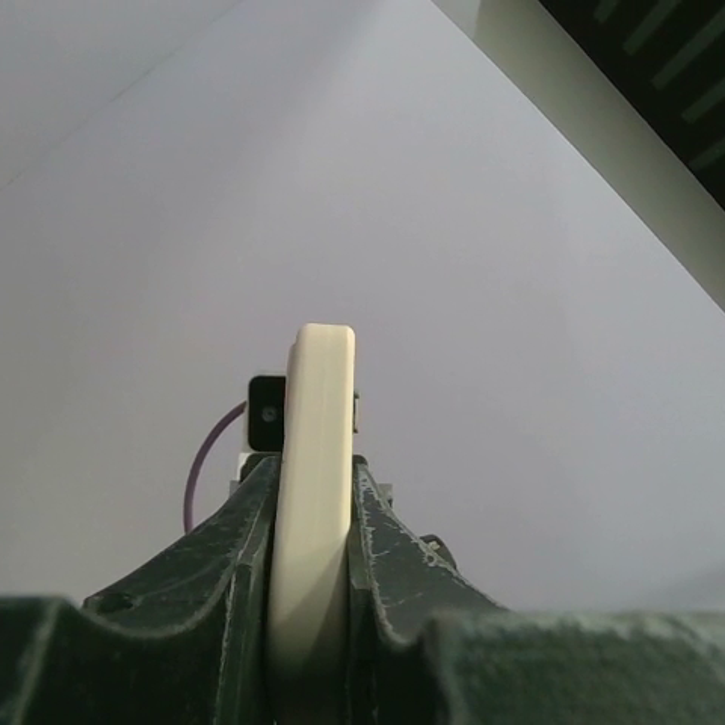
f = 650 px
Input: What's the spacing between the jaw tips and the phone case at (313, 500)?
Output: 3.8 centimeters
